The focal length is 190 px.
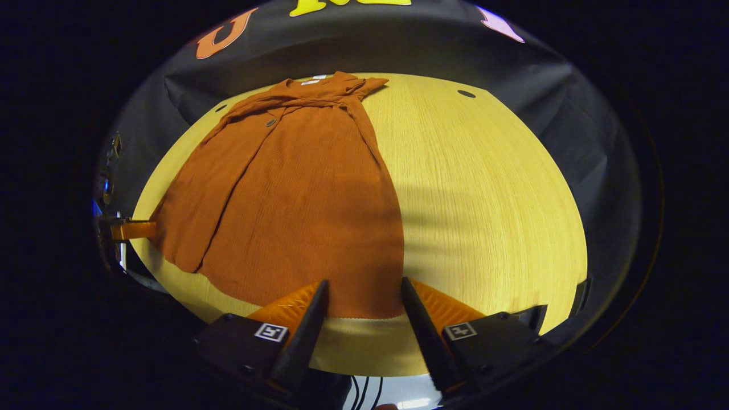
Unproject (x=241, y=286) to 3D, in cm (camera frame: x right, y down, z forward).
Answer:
(-12.3, 8.6, 13.4)

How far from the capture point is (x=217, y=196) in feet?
0.60

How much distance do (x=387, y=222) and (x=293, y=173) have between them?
128 millimetres

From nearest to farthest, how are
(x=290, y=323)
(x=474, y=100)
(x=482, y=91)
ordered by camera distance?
(x=290, y=323) → (x=474, y=100) → (x=482, y=91)

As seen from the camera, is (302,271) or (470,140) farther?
(470,140)

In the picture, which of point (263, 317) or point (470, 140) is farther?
point (470, 140)

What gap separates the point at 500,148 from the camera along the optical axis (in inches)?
9.10

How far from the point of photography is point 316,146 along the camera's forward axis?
227mm

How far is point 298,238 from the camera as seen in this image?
0.16 meters

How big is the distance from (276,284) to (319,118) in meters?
0.28

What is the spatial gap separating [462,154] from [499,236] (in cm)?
13.9

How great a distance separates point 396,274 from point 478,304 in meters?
0.09

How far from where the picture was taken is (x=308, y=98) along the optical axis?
11.20 inches

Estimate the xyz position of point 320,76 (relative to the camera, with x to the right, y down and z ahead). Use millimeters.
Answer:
(-158, -527, 457)

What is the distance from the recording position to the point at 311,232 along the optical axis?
0.17 metres

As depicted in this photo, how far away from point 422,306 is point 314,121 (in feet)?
1.03

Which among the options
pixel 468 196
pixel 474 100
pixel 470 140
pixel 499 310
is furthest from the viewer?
pixel 474 100

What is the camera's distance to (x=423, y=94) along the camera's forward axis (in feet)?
1.10

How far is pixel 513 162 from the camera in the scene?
0.22 metres

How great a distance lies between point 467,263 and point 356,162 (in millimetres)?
176

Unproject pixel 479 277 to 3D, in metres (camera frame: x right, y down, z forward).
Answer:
(0.108, 0.073, 0.139)

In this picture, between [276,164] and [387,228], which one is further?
[276,164]

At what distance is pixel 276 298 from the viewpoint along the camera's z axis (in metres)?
0.13
